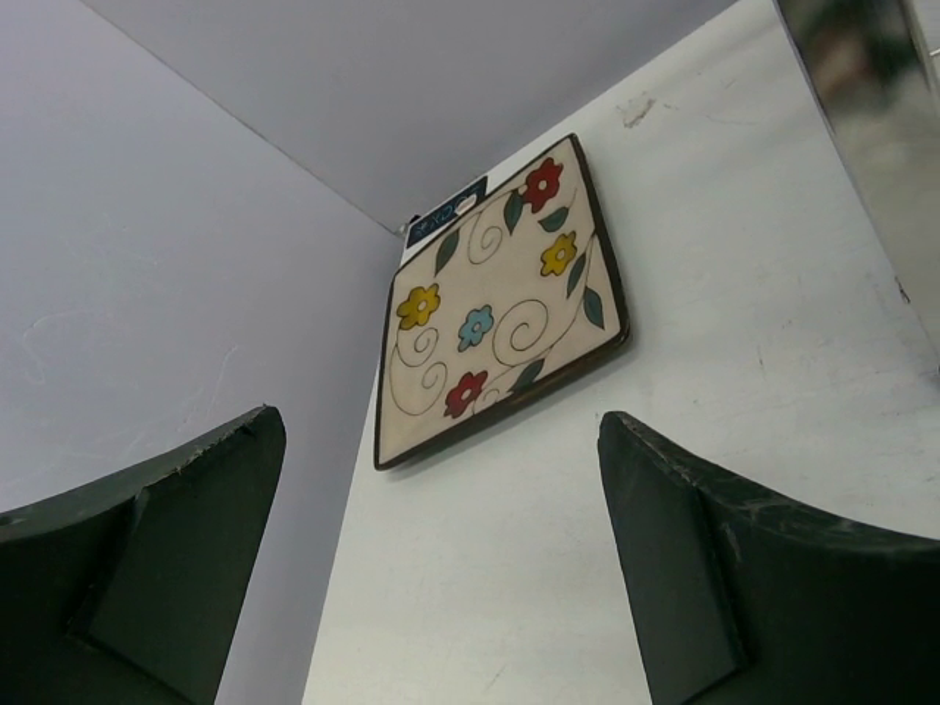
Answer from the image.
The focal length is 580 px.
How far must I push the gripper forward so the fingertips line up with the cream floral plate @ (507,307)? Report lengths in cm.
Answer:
Roughly 20.2cm
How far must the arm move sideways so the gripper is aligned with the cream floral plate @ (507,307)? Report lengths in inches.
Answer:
Right: 1.5in
